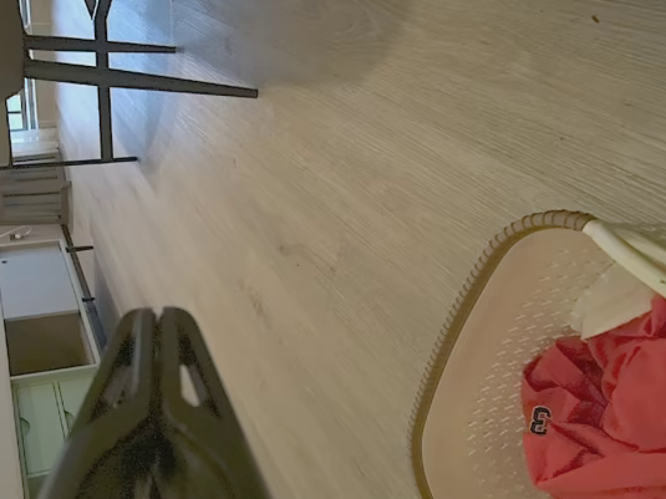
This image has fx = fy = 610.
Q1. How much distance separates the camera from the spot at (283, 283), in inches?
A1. 44.0 in

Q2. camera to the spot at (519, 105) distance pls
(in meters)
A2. 0.628 m

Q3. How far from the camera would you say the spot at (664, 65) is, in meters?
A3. 0.515 m

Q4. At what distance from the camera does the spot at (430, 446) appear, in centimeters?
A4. 55.6 cm

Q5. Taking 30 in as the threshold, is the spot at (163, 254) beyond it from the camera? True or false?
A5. true

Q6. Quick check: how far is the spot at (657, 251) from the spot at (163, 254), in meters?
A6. 1.543 m

